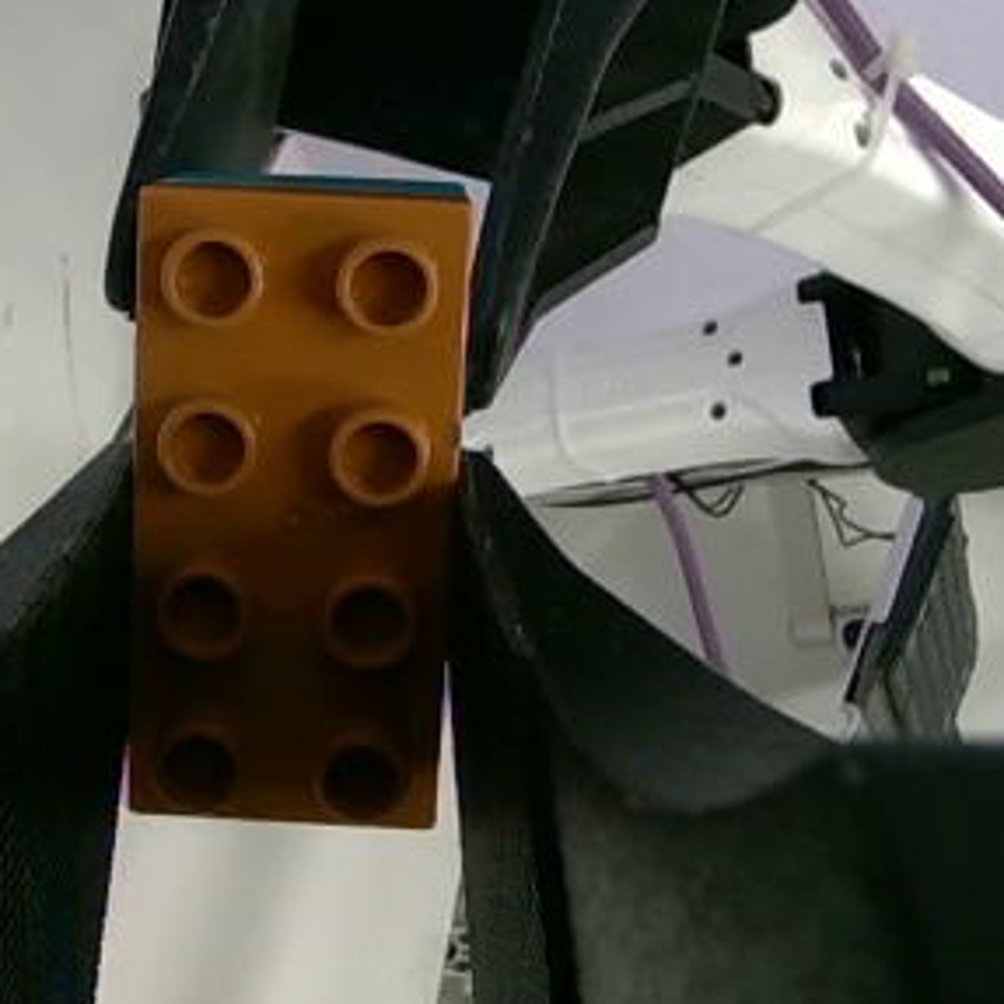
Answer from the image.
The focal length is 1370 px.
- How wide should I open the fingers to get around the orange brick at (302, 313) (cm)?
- About 2.9 centimeters
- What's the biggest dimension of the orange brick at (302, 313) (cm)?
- About 6.0 centimeters
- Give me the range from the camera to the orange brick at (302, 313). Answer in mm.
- About 126 millimeters
